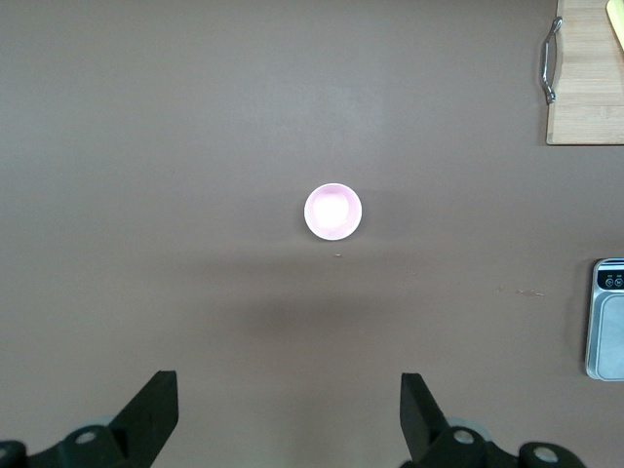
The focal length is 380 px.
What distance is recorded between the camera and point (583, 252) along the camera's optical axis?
599 mm

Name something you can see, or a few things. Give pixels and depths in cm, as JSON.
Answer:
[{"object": "scale", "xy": [608, 321], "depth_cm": 58.3}, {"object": "metal handle", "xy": [545, 60], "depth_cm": 54.8}, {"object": "cutting board", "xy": [585, 87], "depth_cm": 54.9}, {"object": "pink cup", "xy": [333, 211], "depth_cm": 57.7}]

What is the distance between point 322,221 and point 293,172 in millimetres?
87

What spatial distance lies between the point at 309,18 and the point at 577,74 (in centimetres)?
39.9

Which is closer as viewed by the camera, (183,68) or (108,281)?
(183,68)

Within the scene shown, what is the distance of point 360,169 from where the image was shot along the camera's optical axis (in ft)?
1.89

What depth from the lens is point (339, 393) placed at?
63.5 cm

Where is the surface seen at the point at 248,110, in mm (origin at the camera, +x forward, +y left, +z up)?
(560, 99, 190)

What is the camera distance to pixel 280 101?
1.833 ft

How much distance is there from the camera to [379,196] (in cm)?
58.3

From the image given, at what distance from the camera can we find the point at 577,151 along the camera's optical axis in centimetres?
57.3

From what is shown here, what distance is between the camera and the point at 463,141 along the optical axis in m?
0.57

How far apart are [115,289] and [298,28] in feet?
1.60

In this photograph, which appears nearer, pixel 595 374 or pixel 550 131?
pixel 550 131

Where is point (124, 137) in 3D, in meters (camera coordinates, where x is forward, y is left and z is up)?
(0.565, 0.287, 0.151)

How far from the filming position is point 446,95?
559mm

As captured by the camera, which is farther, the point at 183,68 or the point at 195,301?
the point at 195,301

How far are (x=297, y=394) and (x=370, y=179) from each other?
0.37m
